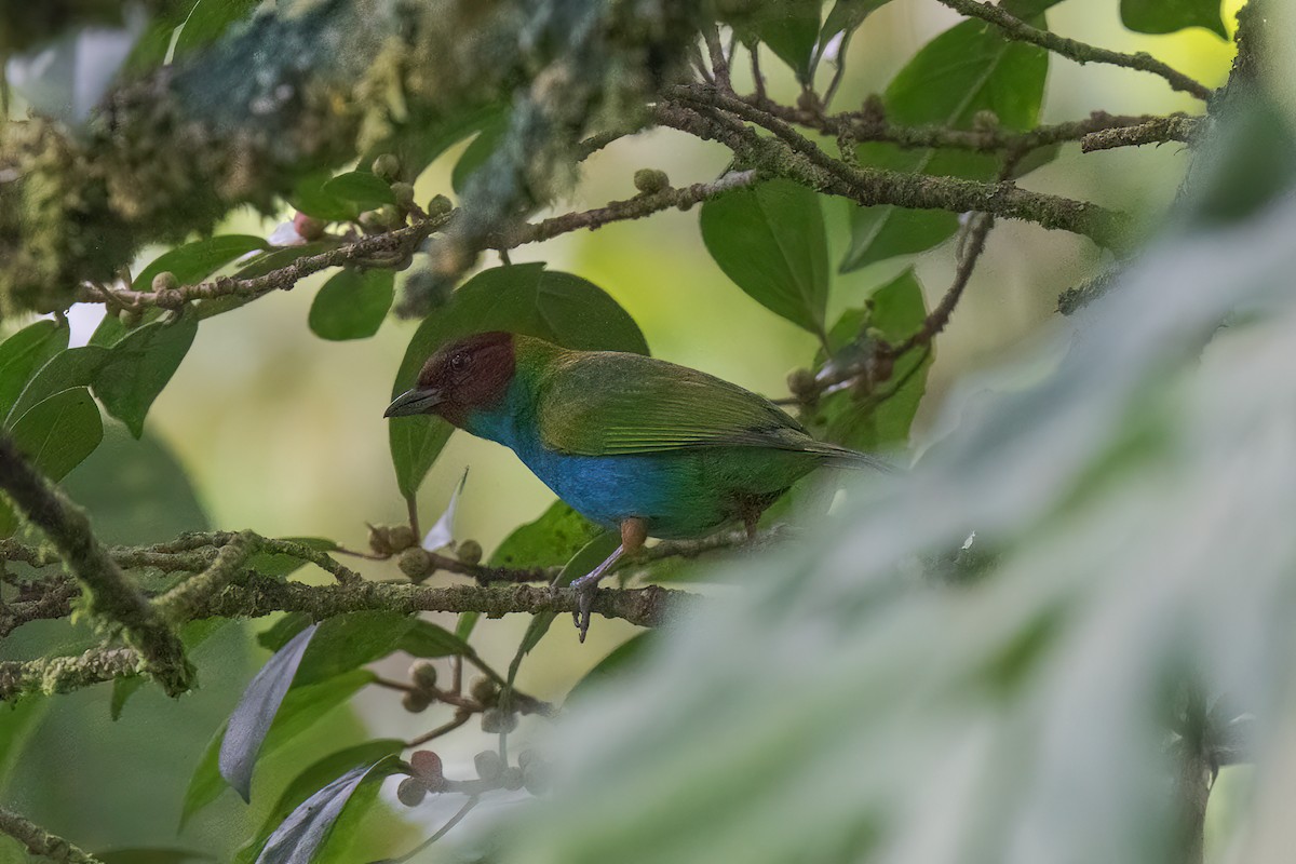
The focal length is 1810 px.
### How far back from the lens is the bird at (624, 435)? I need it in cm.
48 cm, roughly.

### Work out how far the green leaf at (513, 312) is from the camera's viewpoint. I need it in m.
About 0.42 m.

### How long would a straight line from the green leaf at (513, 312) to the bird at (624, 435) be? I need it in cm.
They're about 7 cm apart.

